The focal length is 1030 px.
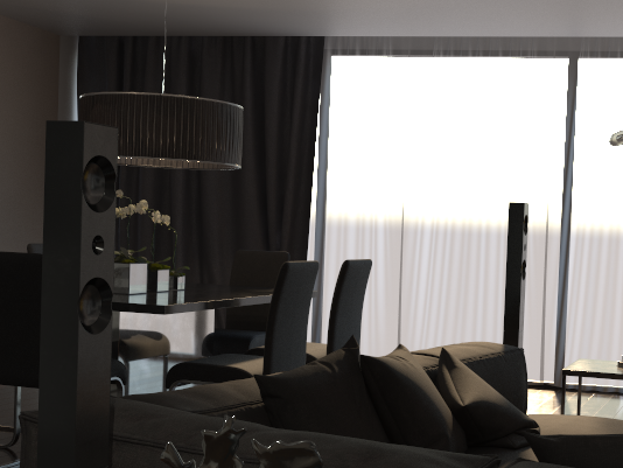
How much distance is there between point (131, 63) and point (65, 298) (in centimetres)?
674

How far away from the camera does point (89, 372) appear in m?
1.76

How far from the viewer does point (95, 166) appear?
1783mm

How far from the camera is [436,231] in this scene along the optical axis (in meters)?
7.67

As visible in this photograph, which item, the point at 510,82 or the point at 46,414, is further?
the point at 510,82

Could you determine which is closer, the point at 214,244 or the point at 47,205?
the point at 47,205

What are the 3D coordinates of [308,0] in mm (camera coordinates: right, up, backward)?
(-6, 1420, -6371)

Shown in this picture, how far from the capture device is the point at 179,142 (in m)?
5.03

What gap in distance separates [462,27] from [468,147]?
42.9 inches

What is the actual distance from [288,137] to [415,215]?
114 centimetres

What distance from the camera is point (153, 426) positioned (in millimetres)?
2195

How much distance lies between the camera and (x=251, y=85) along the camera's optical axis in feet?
26.0

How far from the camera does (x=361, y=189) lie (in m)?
7.90

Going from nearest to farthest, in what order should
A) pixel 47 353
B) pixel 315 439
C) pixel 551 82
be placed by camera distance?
pixel 47 353 → pixel 315 439 → pixel 551 82

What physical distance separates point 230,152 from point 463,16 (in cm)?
212

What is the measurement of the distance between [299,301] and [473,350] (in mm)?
1075

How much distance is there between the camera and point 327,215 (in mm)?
7959

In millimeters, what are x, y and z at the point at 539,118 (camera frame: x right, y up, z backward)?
(1680, 855, -7460)

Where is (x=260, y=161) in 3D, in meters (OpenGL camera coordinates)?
(-0.38, 0.55, -8.02)

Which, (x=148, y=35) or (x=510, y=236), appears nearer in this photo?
(x=510, y=236)

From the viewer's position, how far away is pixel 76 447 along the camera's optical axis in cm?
174

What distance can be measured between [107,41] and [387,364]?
19.6 ft

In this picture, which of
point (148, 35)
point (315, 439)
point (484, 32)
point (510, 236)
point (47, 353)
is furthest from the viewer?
point (148, 35)
